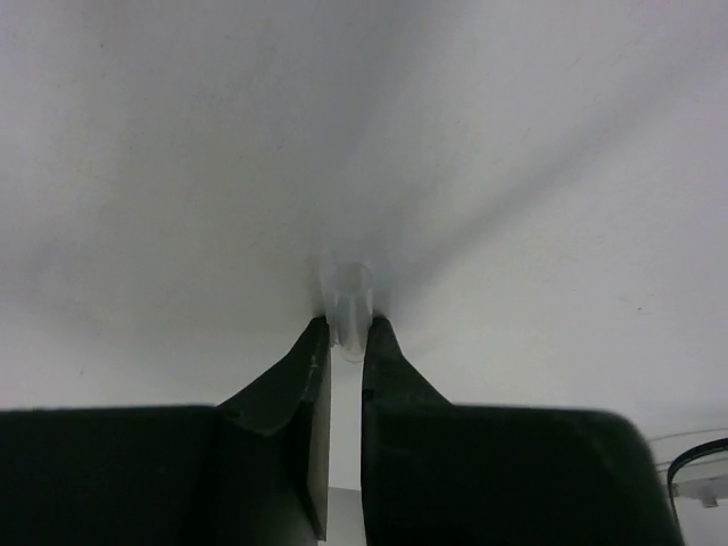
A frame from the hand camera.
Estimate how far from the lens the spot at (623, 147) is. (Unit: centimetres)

9.4 cm

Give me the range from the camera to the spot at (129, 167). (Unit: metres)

0.098 m

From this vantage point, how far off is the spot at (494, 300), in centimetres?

14.1 cm

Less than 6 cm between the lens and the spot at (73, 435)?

yep

